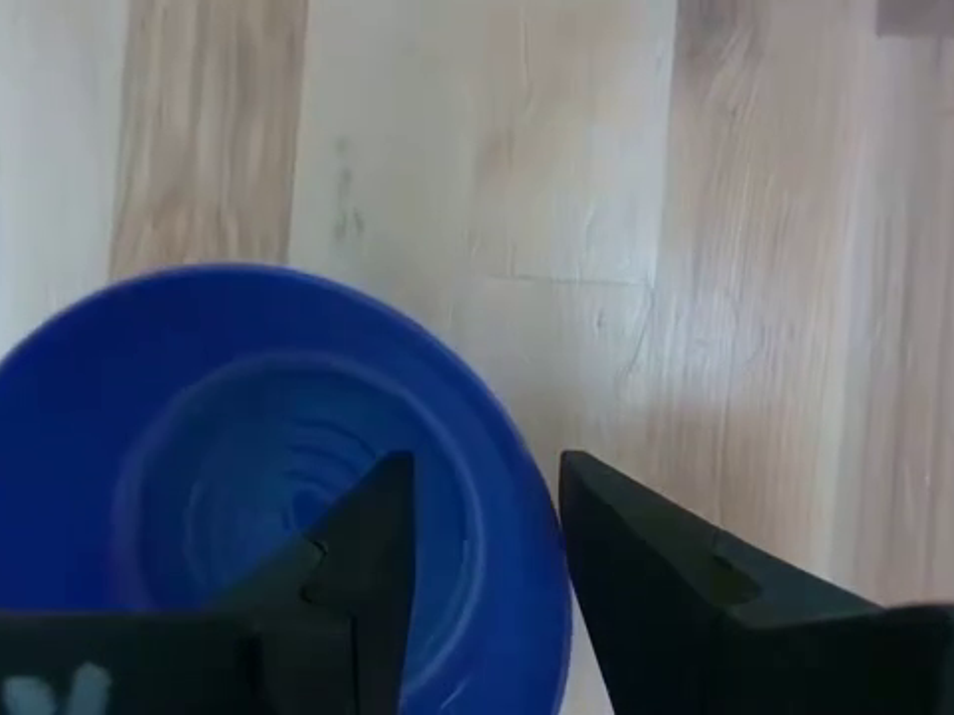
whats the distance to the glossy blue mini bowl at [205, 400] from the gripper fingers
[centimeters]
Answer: 8 cm, roughly.
